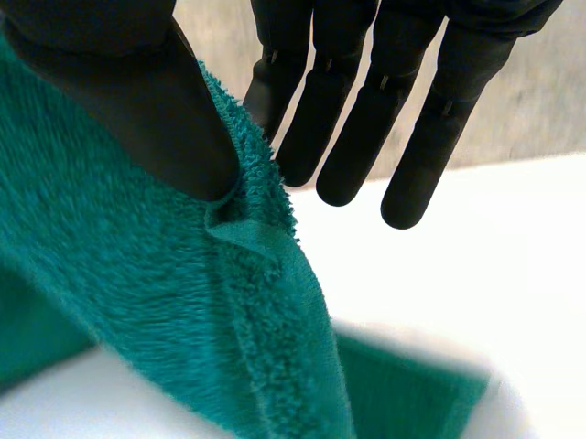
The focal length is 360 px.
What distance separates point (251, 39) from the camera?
60.2cm

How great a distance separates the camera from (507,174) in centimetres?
51.7

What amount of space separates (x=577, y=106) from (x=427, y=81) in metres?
0.24

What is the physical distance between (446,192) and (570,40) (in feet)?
1.08

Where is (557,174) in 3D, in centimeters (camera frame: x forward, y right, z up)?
(47.2, 35.3, 5.6)

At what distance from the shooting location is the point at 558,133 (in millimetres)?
582

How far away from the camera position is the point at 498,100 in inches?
22.82

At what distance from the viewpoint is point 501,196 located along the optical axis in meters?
0.42

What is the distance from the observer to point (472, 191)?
0.46 m

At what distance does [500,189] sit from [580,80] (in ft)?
0.94

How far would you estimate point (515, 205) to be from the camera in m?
0.38

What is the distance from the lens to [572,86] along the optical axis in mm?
560

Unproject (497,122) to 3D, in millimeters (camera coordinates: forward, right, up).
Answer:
(589, 342, 156)

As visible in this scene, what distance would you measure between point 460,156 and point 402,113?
123 millimetres

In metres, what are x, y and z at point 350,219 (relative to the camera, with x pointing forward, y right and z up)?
(0.437, 0.073, -0.003)

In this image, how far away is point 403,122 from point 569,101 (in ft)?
0.84

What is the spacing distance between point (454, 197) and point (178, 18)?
20.78 inches

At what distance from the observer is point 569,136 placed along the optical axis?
0.58 meters
